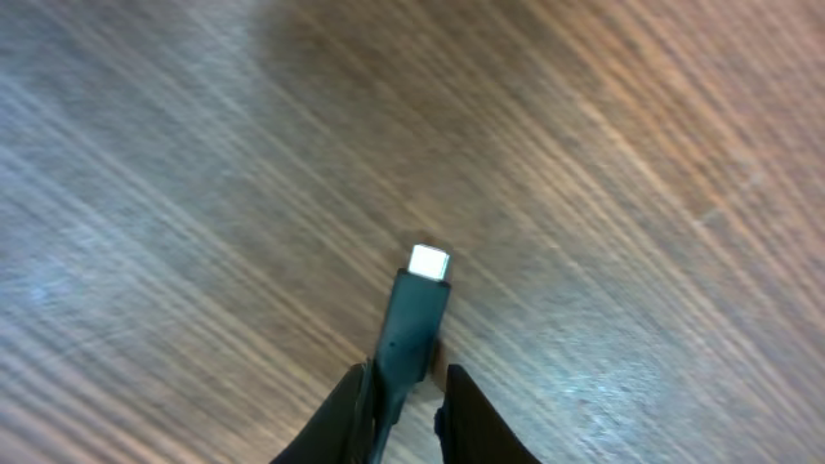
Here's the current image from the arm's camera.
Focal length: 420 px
forward end effector travel left to the charger at column 415, row 321: 0.6 centimeters
planar TCP move to the charger at column 415, row 321: 0.2 centimeters to the right and 1.3 centimeters up
